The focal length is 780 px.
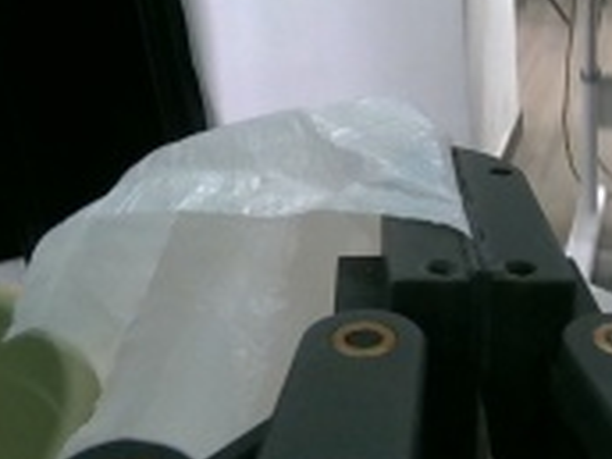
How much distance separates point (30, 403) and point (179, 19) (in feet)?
5.554

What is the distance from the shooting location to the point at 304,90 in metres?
1.935

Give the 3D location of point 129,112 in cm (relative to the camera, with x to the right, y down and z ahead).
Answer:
(-35.7, -24.4, 162.0)

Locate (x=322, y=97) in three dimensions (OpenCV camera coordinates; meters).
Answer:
(0.045, -0.331, 1.927)

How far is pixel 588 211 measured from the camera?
6.180 ft

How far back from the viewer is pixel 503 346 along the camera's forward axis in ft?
0.257

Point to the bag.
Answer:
(250, 211)

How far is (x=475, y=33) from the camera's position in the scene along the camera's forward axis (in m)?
1.826

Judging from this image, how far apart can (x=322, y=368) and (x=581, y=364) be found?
0.023 m

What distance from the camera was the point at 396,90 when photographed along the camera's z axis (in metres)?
1.865

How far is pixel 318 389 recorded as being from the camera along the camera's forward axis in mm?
65

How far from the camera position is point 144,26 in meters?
1.524

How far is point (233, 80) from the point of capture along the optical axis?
197.9cm

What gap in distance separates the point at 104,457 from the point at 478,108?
193.5cm
